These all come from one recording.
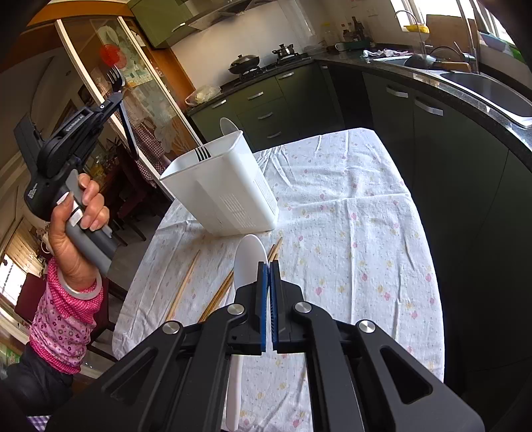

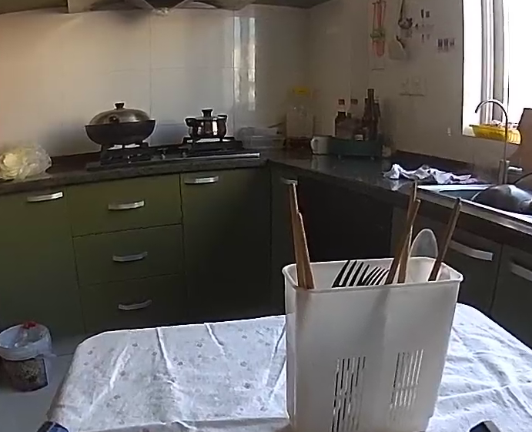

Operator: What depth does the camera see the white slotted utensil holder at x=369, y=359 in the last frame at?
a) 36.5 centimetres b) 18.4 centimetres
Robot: a)
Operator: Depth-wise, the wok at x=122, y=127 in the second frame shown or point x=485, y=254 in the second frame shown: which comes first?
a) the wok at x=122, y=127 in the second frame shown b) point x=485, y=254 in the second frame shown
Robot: b)
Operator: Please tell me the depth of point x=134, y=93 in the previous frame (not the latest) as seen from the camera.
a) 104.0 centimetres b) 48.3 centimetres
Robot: a)
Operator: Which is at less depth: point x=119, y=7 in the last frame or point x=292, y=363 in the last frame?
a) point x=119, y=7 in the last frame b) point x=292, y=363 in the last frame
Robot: b)
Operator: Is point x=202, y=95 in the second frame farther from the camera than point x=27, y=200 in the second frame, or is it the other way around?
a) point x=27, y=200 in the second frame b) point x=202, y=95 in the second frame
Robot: b)
